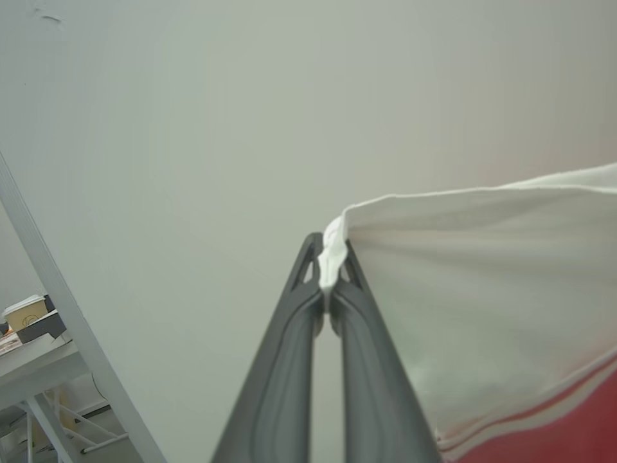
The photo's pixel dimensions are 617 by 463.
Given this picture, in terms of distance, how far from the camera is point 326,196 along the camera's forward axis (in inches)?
11.04

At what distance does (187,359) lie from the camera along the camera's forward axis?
1.154 ft

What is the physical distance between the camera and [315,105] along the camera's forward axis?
0.948 feet

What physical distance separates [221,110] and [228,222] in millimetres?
107

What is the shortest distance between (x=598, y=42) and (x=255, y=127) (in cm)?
37.9

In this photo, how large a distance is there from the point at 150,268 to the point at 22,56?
0.231 meters

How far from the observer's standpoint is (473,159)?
26.1 cm

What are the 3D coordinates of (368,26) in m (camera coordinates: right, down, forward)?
(0.062, -0.214, 0.315)

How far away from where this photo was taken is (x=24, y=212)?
0.309 meters

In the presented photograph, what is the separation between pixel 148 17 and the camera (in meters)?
0.304

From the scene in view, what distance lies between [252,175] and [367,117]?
0.117m

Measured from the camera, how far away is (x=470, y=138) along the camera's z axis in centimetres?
26.4

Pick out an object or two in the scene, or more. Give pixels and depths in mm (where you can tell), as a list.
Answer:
- white post [18, 218]: 311 mm
- paper cup [24, 312]
- pale wall [191, 128]: 295 mm

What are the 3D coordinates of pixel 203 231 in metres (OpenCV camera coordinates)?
(-0.100, 0.000, 0.300)

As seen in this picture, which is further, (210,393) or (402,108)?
(210,393)

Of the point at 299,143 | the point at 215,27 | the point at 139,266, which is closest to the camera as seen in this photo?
the point at 299,143

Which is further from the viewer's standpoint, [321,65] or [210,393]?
[210,393]

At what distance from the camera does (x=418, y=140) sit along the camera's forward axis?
0.877 feet
